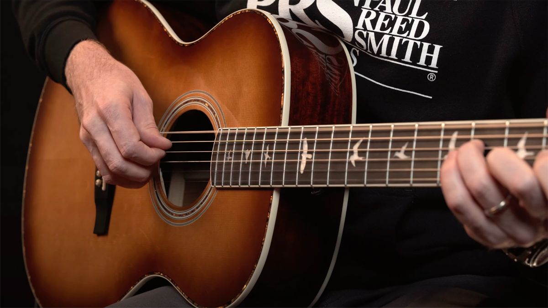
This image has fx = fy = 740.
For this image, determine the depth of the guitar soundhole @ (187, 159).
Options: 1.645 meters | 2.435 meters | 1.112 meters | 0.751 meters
0.751 meters
